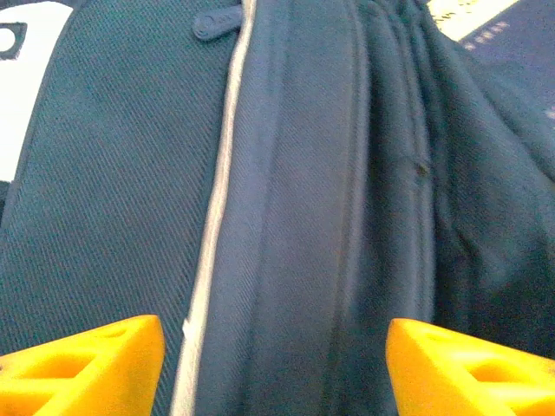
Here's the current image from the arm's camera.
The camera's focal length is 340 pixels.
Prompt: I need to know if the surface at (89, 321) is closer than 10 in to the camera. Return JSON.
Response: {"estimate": true}

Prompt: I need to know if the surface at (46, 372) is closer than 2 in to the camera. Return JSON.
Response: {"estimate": false}

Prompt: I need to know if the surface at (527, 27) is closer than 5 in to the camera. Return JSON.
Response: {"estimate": false}

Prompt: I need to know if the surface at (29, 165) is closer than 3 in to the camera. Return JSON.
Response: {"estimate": false}

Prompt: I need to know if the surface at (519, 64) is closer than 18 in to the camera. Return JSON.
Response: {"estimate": true}

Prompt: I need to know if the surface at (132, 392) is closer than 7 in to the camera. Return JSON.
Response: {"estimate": true}

